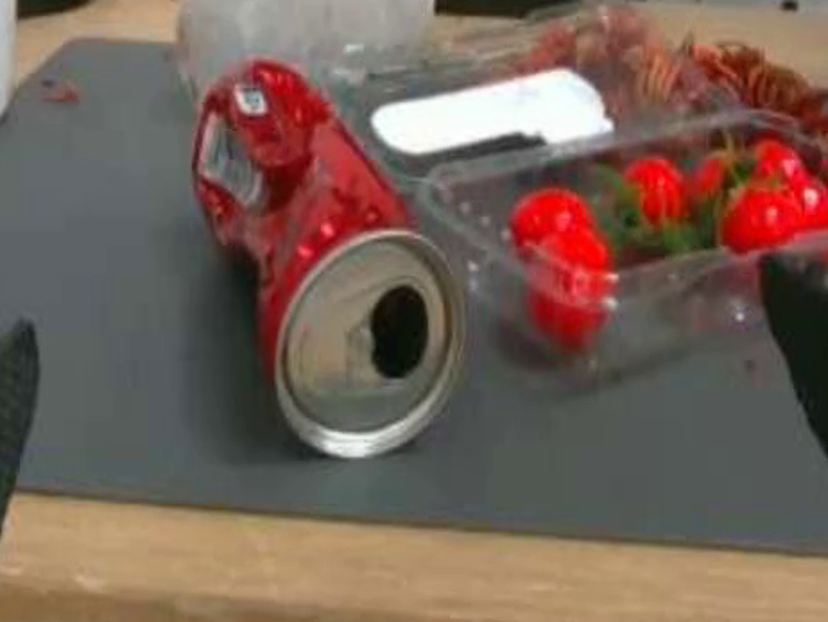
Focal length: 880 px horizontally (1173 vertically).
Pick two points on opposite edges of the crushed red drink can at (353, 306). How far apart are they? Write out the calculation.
Physical size ~ 13.2 cm
Opposite edges: (257, 61), (407, 441)
Size in the image = sqrt((407 - 257)**2 + (441 - 61)**2) = 409 px
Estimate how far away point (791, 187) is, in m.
0.347
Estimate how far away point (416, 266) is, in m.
0.232
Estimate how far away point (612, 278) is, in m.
0.272
